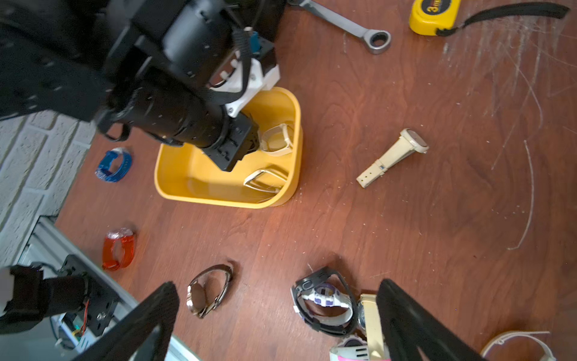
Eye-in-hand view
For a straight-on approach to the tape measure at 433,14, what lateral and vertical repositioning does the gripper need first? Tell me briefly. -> 20.4 cm right and 15.0 cm up.
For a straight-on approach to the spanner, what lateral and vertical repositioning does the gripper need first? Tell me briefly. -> 14.7 cm right and 12.8 cm up.
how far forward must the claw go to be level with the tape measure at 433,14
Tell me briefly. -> 27.4 cm or so.
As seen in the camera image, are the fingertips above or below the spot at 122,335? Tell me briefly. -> In the camera image, the fingertips are above the spot at 122,335.
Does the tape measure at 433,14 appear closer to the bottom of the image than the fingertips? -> No.
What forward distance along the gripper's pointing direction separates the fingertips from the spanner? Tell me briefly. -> Close to 31.1 cm.
